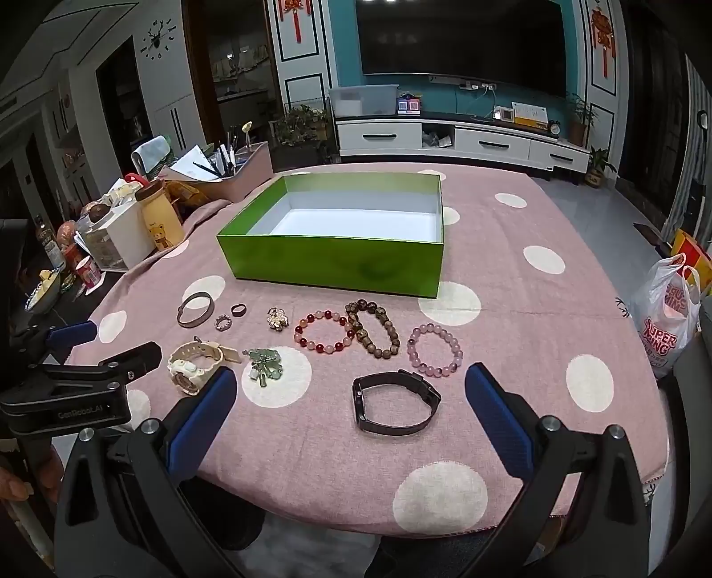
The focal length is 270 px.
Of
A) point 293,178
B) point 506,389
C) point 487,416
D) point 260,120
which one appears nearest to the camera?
point 487,416

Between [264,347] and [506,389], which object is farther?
[264,347]

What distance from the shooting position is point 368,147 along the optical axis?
1791 millimetres

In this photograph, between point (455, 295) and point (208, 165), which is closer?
point (455, 295)

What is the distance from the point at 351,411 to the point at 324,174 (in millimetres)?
375

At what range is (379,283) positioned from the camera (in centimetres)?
30.5

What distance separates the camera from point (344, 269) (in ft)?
0.99

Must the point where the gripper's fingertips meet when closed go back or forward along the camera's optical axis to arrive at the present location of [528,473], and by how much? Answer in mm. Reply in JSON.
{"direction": "back", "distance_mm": 77}

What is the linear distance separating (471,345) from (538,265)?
187 millimetres

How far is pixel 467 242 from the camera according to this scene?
0.38 metres

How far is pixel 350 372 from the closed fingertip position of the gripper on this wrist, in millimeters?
123

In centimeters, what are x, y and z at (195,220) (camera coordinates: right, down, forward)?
(-33.7, -14.6, 50.9)

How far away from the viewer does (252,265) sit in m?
0.34

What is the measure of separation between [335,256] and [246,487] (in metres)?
0.24

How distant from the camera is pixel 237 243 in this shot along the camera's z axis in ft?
1.04

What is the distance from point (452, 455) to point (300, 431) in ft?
0.42

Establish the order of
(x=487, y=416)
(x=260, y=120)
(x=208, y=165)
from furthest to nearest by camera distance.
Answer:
(x=260, y=120)
(x=208, y=165)
(x=487, y=416)

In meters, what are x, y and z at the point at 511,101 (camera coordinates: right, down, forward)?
(1.257, -1.481, 1.507)

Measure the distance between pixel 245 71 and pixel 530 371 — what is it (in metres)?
4.61

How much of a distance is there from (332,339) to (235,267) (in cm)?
17.7

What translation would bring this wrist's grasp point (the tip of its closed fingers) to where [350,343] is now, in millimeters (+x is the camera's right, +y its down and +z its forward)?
(-3, 17, 139)

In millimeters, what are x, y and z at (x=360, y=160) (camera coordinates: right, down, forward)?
(60, -963, 1909)

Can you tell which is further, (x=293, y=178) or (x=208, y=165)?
(x=208, y=165)

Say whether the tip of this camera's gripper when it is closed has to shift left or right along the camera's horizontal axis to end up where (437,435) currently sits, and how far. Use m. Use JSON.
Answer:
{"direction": "right", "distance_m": 0.068}

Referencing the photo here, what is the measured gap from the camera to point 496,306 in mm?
281

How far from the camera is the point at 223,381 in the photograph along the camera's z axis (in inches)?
3.83

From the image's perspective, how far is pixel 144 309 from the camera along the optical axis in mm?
339
